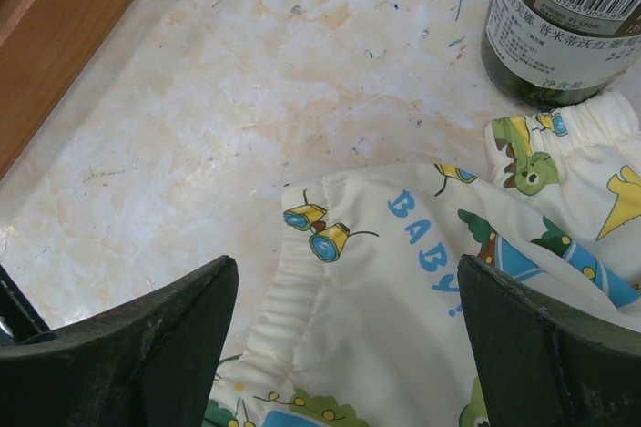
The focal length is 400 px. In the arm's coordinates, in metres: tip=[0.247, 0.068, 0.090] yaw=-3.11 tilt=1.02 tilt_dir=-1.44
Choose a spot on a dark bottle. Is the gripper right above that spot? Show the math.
Dark bottle: at (565, 37)
Going straight down, the gripper lands at: (364, 266)
Gap right in the image ≈ 0.083 m
Gap up in the image ≈ 0.085 m
Image right, in the arm's axes = (cos(yaw), sin(yaw)) = (cos(-3.11), sin(-3.11)) = (-1.000, -0.032)
Image up, in the arm's axes = (-sin(yaw), cos(yaw)) = (0.032, -1.000)
Move = gap right · image right + gap up · image up = 0.083 · (-1.000, -0.032) + 0.085 · (0.032, -1.000) = (-0.080, -0.088) m
Target = tip + move = (0.247, 0.068) + (-0.080, -0.088) = (0.167, -0.020) m
Length of the move = √((-0.080)² + (-0.088)²) = 0.119 m
Lined up (within 0.02 m)? 0.119 ≥ 0.02, so no
